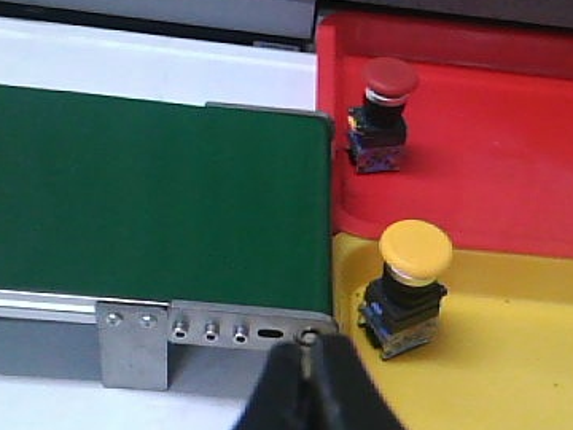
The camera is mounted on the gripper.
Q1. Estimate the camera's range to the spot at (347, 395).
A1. about 3.7 inches

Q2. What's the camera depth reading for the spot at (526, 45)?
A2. about 24.3 inches

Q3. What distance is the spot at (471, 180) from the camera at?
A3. about 21.4 inches

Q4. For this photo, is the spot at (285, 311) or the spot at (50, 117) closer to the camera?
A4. the spot at (285, 311)

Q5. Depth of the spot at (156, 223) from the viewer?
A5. about 15.7 inches

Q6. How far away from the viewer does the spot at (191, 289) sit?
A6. about 14.6 inches

